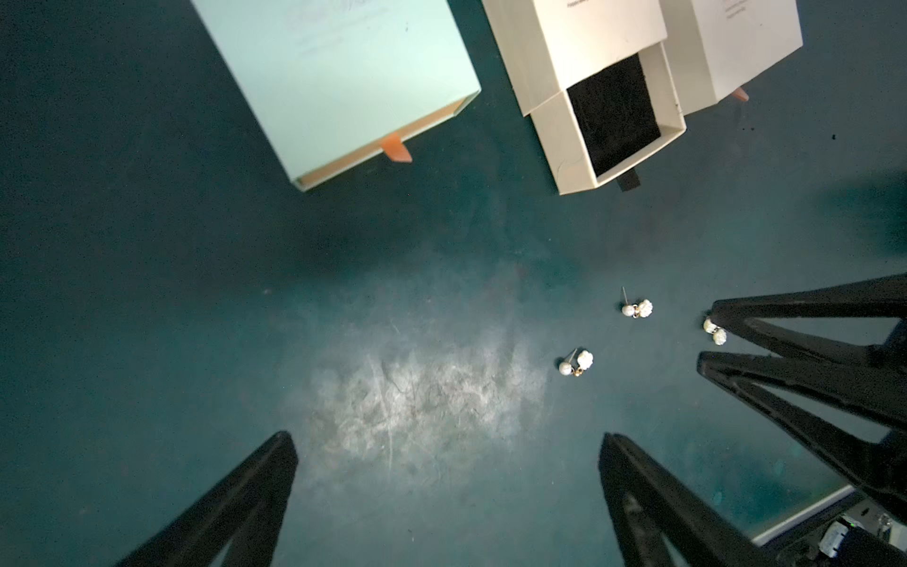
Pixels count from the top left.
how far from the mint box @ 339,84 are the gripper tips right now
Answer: 129 millimetres
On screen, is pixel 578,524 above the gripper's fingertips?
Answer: no
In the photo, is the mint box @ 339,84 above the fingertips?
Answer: yes
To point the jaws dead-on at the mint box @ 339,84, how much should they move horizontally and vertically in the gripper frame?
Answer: 42 millimetres left and 94 millimetres up
